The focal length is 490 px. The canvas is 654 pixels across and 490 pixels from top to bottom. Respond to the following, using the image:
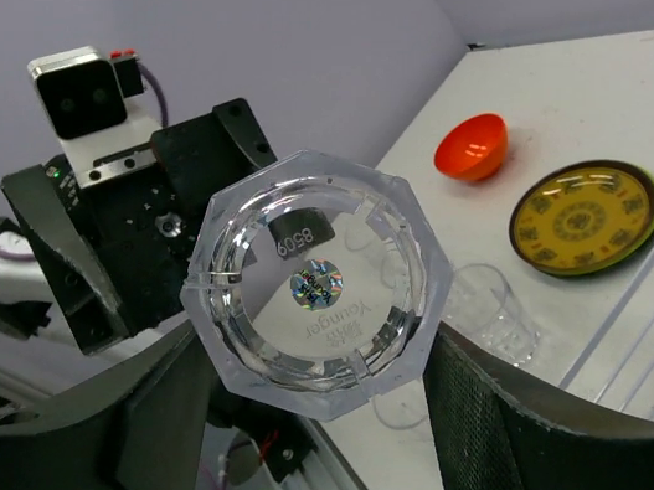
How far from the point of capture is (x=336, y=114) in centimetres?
93.7

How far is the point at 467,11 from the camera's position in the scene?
3.072 feet

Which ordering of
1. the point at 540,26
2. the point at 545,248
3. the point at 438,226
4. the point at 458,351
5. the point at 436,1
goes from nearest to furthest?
1. the point at 458,351
2. the point at 545,248
3. the point at 438,226
4. the point at 540,26
5. the point at 436,1

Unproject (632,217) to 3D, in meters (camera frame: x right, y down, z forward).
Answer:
(0.311, -0.028, 0.496)

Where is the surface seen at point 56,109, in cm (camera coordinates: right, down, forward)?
(-14.7, -7.3, 25.9)

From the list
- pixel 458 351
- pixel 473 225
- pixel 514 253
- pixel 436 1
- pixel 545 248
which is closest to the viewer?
pixel 458 351

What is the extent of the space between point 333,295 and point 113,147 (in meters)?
0.21

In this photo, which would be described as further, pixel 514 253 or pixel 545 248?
pixel 514 253

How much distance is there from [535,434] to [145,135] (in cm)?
27.9

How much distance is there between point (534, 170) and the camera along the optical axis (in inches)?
25.69

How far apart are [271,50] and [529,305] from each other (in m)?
0.61

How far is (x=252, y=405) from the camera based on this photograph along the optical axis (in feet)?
2.16

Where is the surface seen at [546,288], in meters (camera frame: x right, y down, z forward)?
(0.239, 0.047, 0.532)

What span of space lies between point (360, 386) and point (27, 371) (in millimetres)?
885

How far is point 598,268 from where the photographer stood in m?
0.48

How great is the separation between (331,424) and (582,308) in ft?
1.09

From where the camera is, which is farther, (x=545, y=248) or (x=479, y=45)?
(x=479, y=45)

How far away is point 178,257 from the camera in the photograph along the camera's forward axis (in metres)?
0.27

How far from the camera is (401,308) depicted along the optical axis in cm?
11.7

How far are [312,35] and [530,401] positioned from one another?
0.90 meters

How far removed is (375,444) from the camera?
1.856 feet

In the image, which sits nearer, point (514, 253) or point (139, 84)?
point (139, 84)

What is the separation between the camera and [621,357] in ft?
1.44
